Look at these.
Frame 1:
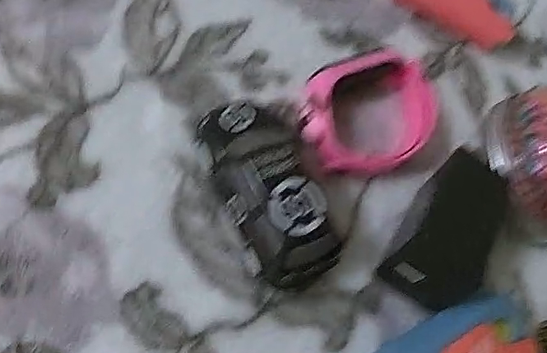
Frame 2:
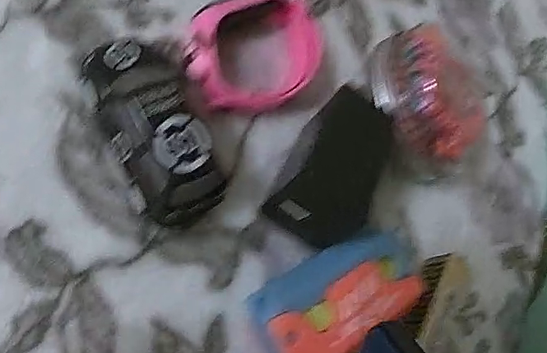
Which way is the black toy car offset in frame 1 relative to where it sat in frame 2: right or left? right
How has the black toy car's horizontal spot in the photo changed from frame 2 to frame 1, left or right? right
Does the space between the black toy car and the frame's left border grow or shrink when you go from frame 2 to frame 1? grow
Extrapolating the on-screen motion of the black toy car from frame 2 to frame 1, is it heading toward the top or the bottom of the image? the bottom
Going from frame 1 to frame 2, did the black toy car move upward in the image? yes
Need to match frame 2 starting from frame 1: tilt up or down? down
